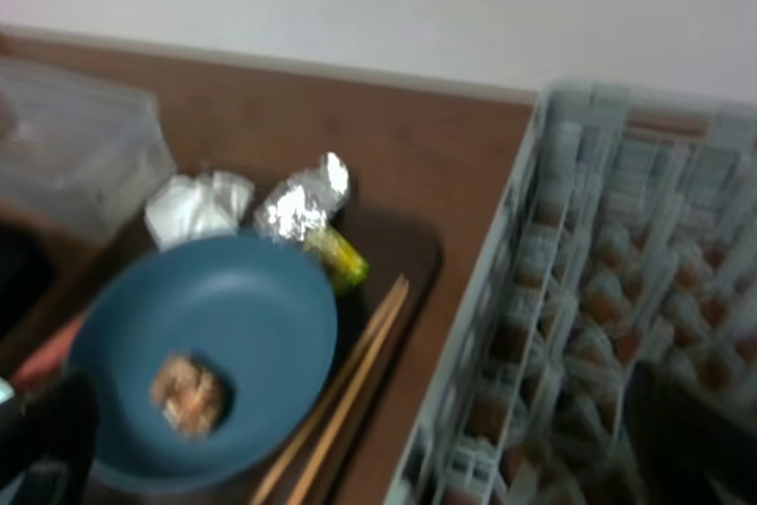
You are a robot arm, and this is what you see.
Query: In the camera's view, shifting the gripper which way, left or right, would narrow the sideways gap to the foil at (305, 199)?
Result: left
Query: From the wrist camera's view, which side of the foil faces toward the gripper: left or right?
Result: right
